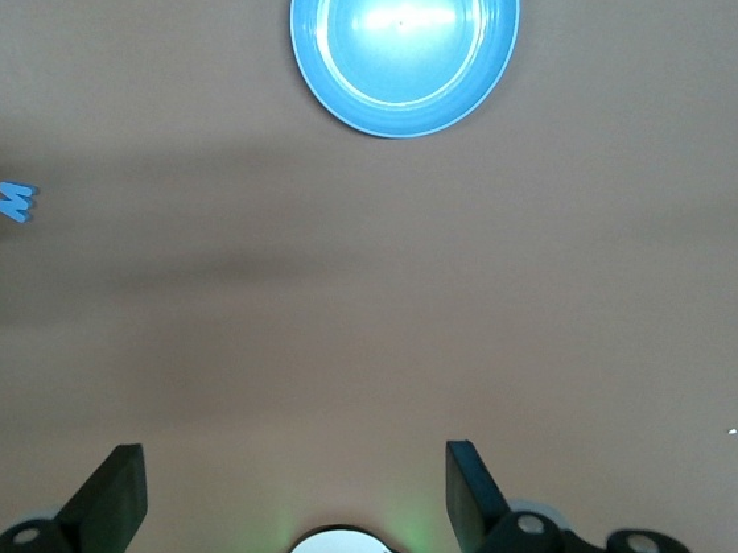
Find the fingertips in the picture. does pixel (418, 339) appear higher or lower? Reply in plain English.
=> In the picture, pixel (418, 339) appears higher than the fingertips.
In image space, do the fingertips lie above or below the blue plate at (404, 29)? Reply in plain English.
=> The fingertips appear below the blue plate at (404, 29) in the photo.
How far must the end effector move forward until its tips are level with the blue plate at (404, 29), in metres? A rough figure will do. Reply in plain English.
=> Counting only the direction the gripper points, the blue plate is ahead of the jaw tips by 0.32 metres.
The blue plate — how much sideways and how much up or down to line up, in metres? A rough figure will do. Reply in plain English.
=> The in-plane displacement between the gripper axis and the blue plate amounts to 0.08 metres to the right and 0.23 metres up.
